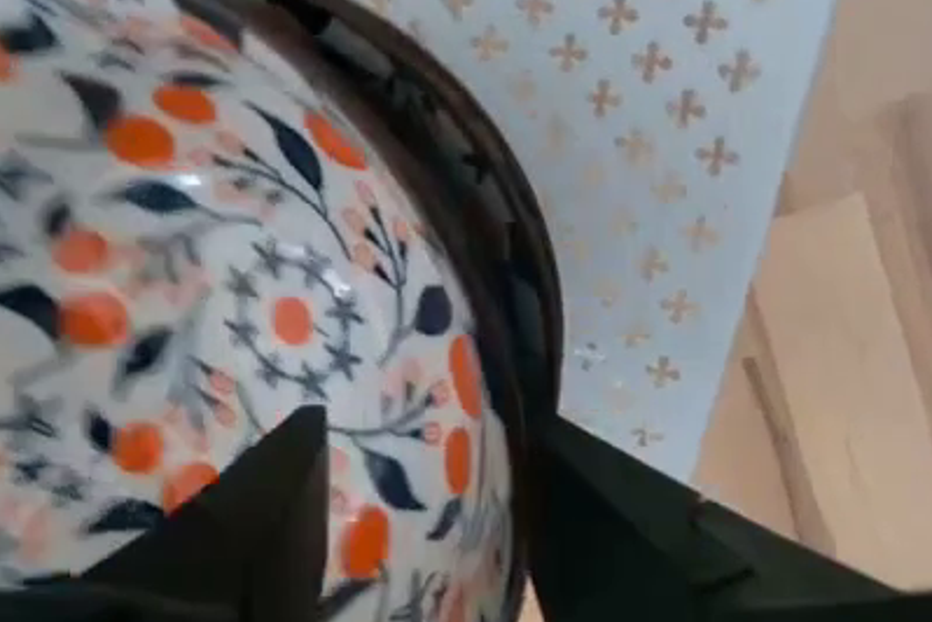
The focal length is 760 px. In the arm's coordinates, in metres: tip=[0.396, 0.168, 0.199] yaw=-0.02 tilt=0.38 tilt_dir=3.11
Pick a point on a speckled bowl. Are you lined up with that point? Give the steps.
Speckled bowl: pixel (150, 267)
Where the gripper would land: (584, 193)
Gap right in the image ≈ -0.066 m
Gap up in the image ≈ 0.013 m (measured in the arm's xy plane; from this camera angle, the point appears below the landing spot)
Image right, in the arm's axes = (cos(yaw), sin(yaw)) = (cos(-0.02), sin(-0.02)) = (1.000, -0.020)
Image up, in the arm's axes = (-sin(yaw), cos(yaw)) = (0.020, 1.000)
Move = gap right · image right + gap up · image up = -0.066 · (1.000, -0.020) + 0.013 · (0.020, 1.000) = (-0.066, 0.014) m
New position = tip + move = (0.396, 0.168) + (-0.066, 0.014) = (0.330, 0.182) m
Length of the move = √((-0.066)² + 0.014²) = 0.067 m
Lined up (within 0.02 m)? 0.067 ≥ 0.02, so no
